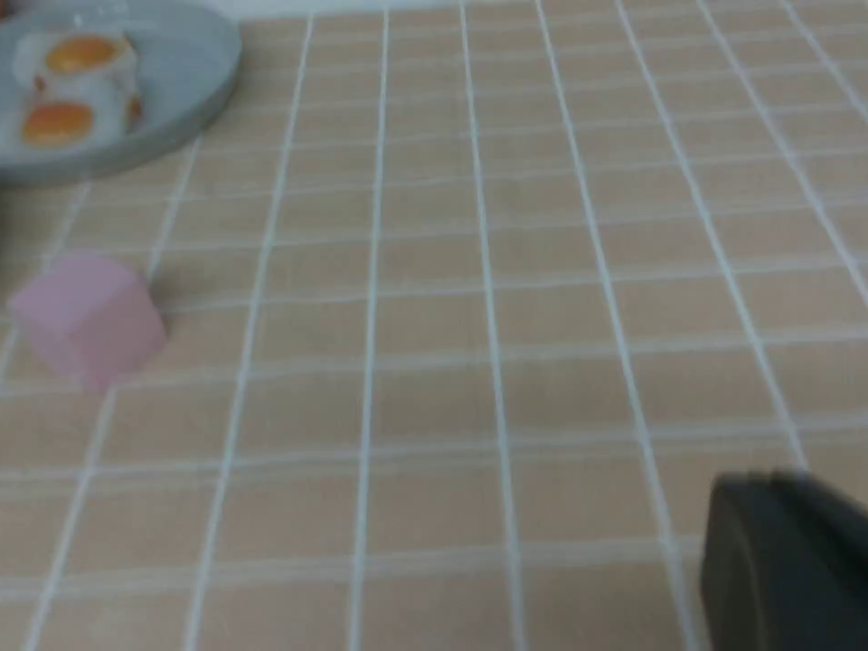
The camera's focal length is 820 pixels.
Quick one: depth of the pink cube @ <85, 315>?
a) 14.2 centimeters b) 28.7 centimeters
b

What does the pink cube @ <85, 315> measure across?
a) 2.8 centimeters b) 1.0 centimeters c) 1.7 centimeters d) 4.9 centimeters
d

